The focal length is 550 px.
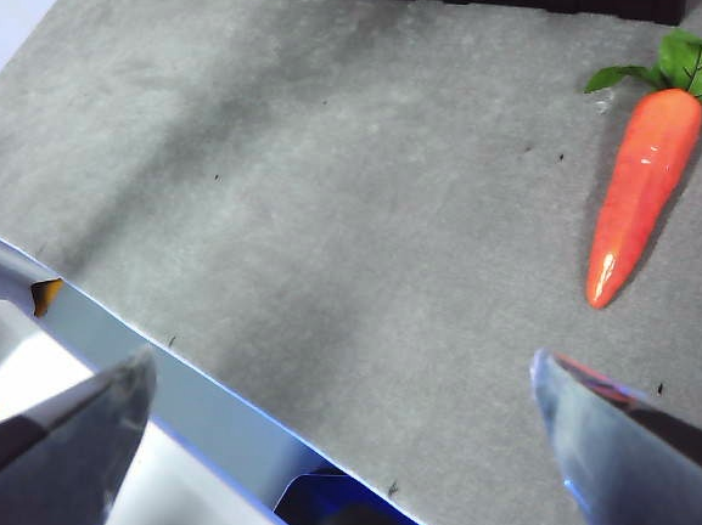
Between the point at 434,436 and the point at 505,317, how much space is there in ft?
0.285

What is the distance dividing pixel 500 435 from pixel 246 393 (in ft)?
0.597

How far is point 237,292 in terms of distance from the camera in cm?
44.3

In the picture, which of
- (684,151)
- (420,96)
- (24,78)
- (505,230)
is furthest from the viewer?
(24,78)

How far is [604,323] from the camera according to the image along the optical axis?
12.89 inches

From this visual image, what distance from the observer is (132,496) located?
40.4 cm

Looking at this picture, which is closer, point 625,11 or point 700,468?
point 700,468

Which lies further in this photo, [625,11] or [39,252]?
[39,252]

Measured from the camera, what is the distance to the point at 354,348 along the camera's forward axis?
383 millimetres

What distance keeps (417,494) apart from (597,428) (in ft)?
0.805

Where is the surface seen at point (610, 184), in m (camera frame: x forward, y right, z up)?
(0.361, 0.170, 0.051)

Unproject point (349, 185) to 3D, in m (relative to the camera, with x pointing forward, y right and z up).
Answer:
(0.443, -0.001, 0.063)

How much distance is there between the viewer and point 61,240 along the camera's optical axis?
560mm

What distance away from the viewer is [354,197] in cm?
43.7

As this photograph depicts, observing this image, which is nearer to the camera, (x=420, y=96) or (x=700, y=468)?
(x=700, y=468)

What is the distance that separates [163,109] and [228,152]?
123 millimetres

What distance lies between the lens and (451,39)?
466 mm

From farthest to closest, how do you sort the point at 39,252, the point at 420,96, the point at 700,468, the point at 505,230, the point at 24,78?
the point at 24,78
the point at 39,252
the point at 420,96
the point at 505,230
the point at 700,468

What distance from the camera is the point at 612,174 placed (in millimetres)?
341

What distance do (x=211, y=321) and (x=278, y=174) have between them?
14.0cm

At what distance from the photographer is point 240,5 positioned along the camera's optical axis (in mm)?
612

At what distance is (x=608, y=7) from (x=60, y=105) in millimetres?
607

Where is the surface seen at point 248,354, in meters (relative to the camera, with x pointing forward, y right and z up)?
(0.415, -0.077, -0.070)
